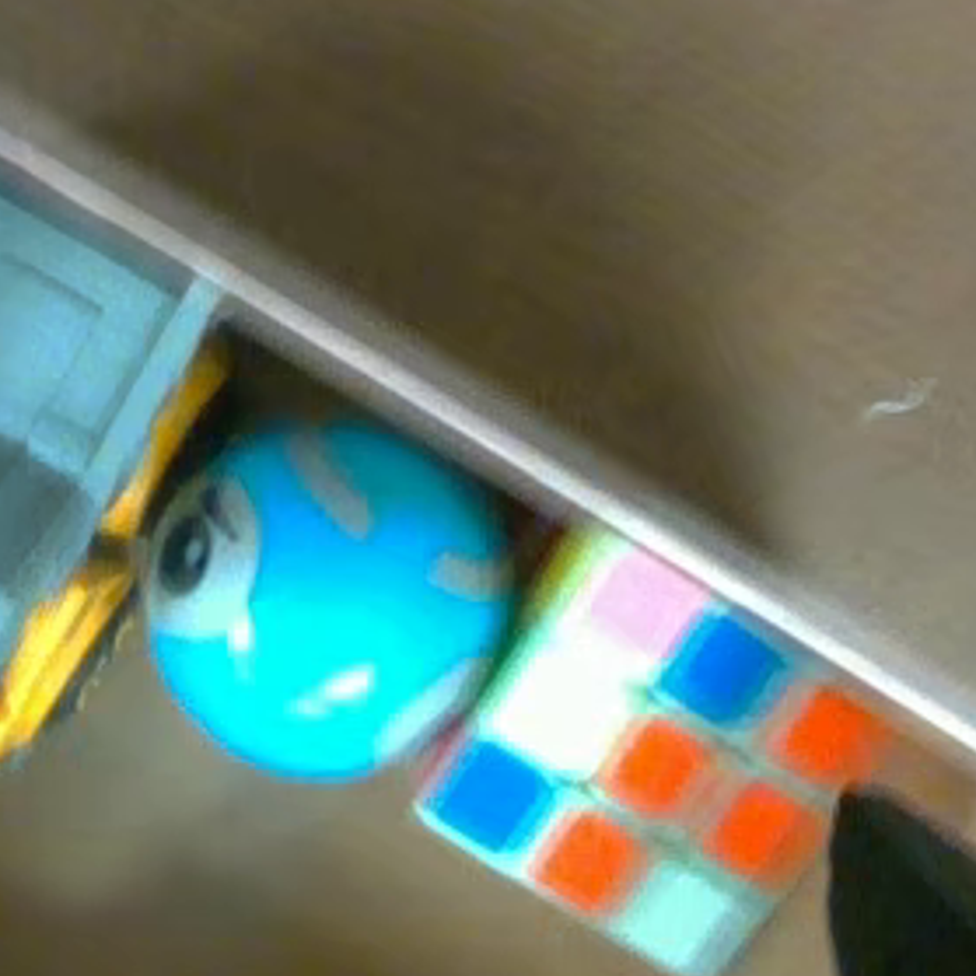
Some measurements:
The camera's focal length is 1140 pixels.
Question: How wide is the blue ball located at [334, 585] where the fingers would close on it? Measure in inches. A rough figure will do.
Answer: about 2 in

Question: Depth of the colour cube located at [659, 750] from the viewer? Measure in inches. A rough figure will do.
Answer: about 7 in

